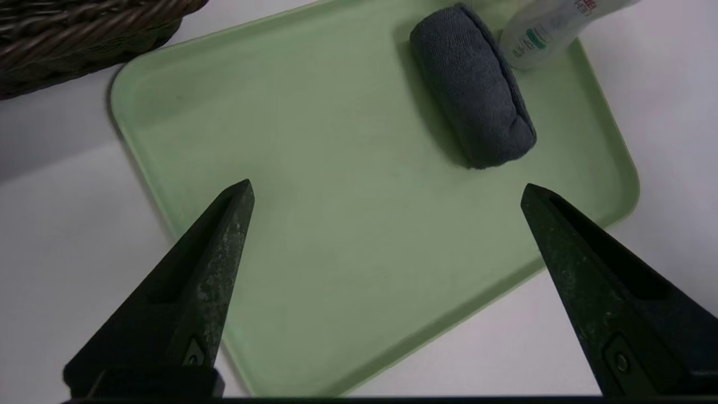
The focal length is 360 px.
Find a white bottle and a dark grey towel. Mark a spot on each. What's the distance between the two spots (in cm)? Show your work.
White bottle: pixel (542, 30), depth ≈ 27.2 cm
Dark grey towel: pixel (464, 68), depth ≈ 26.0 cm
Gap in the image plane ≈ 7.2 cm
Depth gap = 27.2 - 26.0 = 1.2 cm
Distance = √(gap in the image plane² + depth gap²) = √(7.2² + 1.2²) = 7.3 cm
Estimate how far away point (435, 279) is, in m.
0.287
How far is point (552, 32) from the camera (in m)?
0.269
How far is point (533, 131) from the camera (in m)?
0.259
